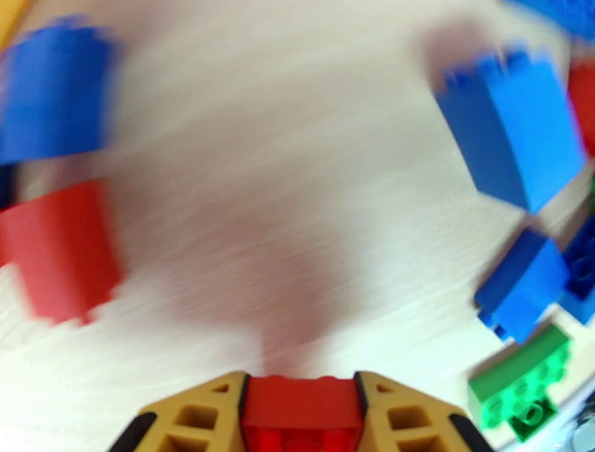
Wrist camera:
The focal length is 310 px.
In this photo, does the red lego located at (301, 405) lie less than 10 centimetres from the point the shot was taken from? Write 1 for yes and 0 for no. 1
From the camera, how far is point (442, 273)? 11 centimetres.
dist the red lego located at (301, 405) to point (370, 229)? 6 centimetres.
What is the depth value of point (325, 310)? 11 centimetres.
Depth to point (253, 179), please. 9 centimetres.
